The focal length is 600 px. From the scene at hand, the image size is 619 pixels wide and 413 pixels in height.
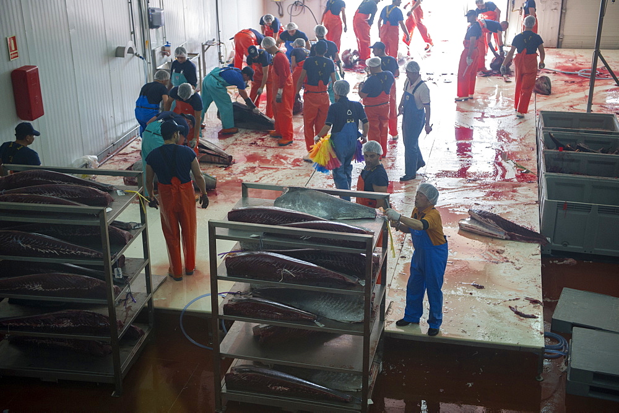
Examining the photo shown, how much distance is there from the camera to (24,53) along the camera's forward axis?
809 centimetres

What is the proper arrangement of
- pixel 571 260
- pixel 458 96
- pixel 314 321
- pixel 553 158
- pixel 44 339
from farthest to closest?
pixel 458 96
pixel 553 158
pixel 571 260
pixel 44 339
pixel 314 321

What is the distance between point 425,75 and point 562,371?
12.0 meters

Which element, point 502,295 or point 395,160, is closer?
point 502,295

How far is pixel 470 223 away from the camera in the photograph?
26.5 feet

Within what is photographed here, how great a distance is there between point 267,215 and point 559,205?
4.40m

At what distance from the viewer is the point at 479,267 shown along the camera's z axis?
7.11 meters

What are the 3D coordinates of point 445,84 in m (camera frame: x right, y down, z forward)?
(3.52, -3.16, 15.67)

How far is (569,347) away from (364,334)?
2.43 meters

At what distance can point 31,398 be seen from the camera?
5.37m

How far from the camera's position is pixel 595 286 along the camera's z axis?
7.12m

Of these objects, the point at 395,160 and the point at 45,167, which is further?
the point at 395,160

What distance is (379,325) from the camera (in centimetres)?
554

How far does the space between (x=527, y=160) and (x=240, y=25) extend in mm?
10872

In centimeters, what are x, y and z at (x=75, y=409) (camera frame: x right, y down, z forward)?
(-203, 176, 526)

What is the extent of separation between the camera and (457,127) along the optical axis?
12.4 meters

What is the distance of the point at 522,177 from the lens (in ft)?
32.2

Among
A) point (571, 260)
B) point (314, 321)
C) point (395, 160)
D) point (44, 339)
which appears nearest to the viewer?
point (314, 321)

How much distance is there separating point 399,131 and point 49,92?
6905mm

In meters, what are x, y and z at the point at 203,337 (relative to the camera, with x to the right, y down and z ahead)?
(-1.09, 1.34, 6.21)

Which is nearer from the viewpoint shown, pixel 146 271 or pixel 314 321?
pixel 314 321

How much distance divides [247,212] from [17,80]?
4.68 meters

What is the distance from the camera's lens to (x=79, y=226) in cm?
534
